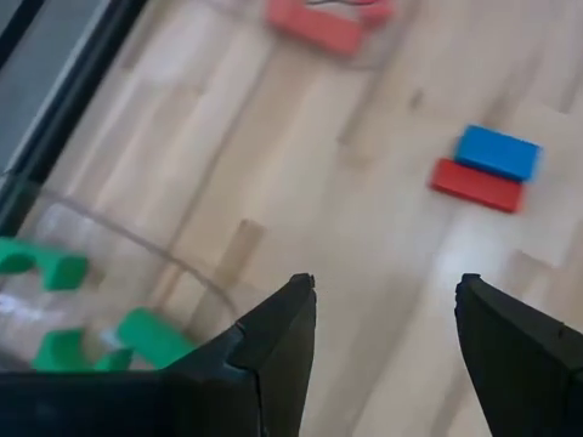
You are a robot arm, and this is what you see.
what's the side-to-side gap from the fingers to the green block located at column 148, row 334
Around 17.0 cm to the left.
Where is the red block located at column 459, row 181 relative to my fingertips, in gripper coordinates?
In the end effector's own frame, reaching the red block located at column 459, row 181 takes a move of 7.9 cm to the right, 2.4 cm down and 22.3 cm forward.
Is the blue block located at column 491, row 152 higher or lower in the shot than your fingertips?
In the shot, the blue block located at column 491, row 152 appears higher than the fingertips.
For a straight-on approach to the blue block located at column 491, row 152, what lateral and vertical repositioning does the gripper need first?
Roughly 10.2 cm to the right and 0.1 cm up.
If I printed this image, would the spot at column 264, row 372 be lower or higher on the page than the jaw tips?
In the image, the spot at column 264, row 372 appears lower than the jaw tips.
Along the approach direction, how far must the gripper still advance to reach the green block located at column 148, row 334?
Around 16.3 cm forward.
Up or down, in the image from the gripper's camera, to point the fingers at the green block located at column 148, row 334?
Looks like down.
